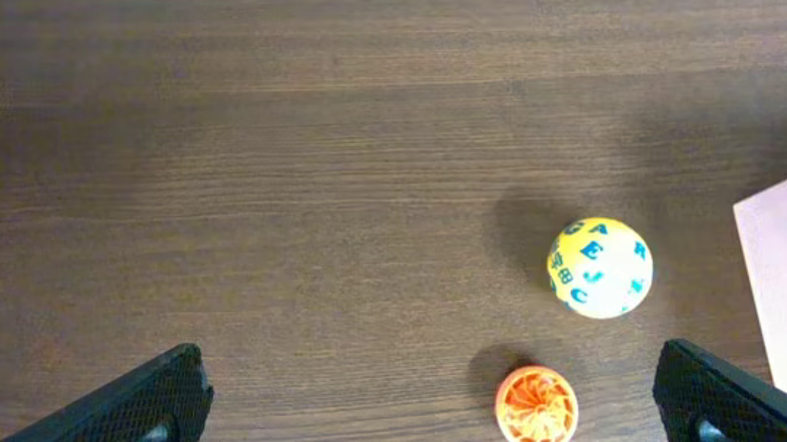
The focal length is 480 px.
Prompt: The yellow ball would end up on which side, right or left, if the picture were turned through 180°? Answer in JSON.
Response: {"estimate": "left"}

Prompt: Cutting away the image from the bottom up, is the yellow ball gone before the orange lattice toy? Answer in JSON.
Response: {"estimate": "no"}

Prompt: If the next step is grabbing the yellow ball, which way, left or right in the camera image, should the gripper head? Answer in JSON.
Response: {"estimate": "right"}

